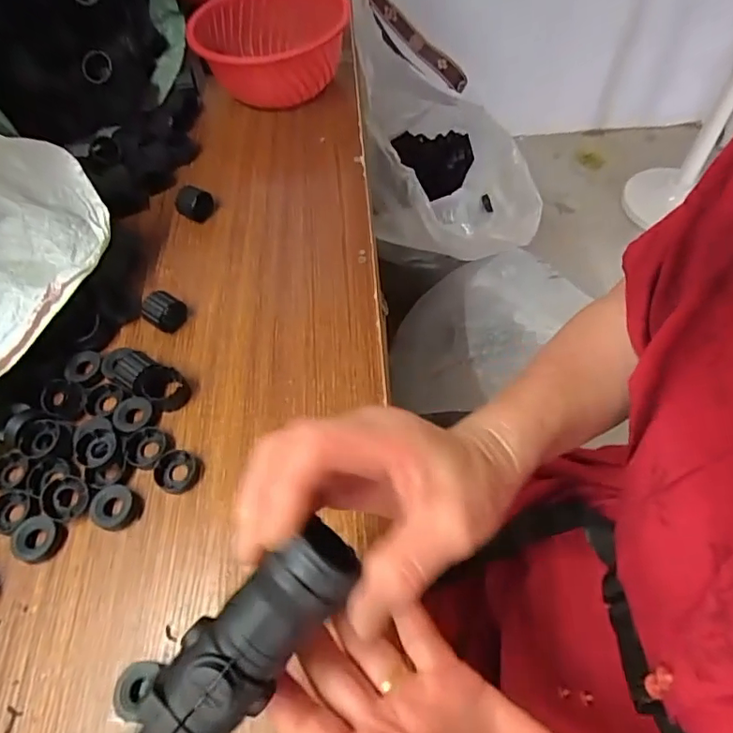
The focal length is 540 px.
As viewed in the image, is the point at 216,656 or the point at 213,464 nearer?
the point at 216,656

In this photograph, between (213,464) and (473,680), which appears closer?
(473,680)

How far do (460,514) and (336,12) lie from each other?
26.28 inches

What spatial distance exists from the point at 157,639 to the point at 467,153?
0.983 m

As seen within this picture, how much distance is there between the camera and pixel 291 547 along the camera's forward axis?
0.209m

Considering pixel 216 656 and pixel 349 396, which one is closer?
pixel 216 656

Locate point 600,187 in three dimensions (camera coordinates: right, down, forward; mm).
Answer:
(688, -526, 1573)

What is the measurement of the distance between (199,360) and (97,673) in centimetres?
22.7

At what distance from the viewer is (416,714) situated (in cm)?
24.4

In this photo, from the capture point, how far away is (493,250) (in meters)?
0.799

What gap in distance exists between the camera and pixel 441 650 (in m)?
0.267

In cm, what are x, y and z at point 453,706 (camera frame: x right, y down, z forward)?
(3.9, 15.3, 24.8)

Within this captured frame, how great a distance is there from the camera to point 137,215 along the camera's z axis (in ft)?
1.787

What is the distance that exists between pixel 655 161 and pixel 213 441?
1733mm

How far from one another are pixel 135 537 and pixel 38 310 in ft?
0.629

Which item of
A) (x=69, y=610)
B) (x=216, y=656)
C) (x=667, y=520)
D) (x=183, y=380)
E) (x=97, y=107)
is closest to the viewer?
(x=216, y=656)

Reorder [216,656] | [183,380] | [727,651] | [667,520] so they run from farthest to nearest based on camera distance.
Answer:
[183,380] → [667,520] → [727,651] → [216,656]

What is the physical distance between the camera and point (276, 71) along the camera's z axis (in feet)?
1.909

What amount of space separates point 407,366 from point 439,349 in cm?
6.9

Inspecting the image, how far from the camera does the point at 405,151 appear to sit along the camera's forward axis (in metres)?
1.104

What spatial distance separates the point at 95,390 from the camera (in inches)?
17.20

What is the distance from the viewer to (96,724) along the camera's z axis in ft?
1.049

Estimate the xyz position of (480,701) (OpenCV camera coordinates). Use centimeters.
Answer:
(5.2, 15.2, 25.0)
